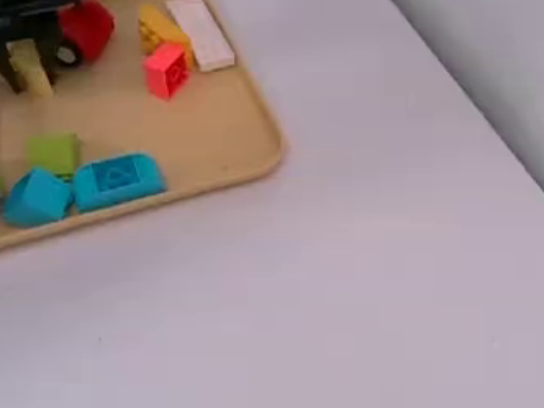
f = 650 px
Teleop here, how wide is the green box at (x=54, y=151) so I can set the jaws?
1.4 inches

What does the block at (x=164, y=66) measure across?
1.4 inches

